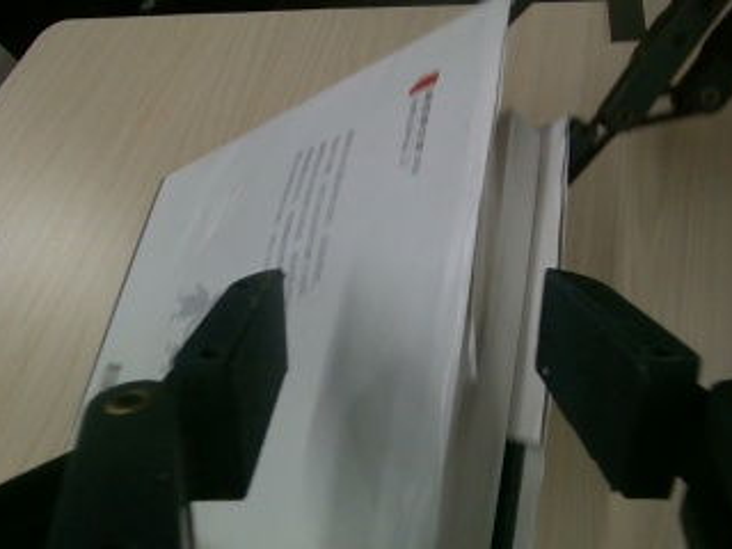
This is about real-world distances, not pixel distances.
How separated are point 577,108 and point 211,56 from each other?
28.1 cm

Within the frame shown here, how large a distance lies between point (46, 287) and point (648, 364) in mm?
358

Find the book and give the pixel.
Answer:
[362,264]

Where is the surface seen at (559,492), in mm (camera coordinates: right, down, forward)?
(82, 93, 210)

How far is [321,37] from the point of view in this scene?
1.242 feet

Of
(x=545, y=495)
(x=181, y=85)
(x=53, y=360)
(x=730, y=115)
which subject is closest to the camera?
(x=545, y=495)

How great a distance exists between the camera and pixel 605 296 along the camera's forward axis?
0.268ft

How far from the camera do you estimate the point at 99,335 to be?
0.979 feet

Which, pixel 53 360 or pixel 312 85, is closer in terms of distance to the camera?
pixel 53 360

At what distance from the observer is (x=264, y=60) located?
1.250 ft

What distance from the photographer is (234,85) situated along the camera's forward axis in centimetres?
37.5

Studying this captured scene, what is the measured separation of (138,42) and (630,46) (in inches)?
15.32

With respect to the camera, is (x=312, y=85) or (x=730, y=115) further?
(x=312, y=85)

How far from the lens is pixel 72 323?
1.005 ft

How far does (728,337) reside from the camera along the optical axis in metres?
0.223

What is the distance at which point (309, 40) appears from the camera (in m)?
0.380

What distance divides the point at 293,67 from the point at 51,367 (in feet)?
0.854

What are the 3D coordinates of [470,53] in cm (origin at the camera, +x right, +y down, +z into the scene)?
(3.2, -6.9, 15.4)
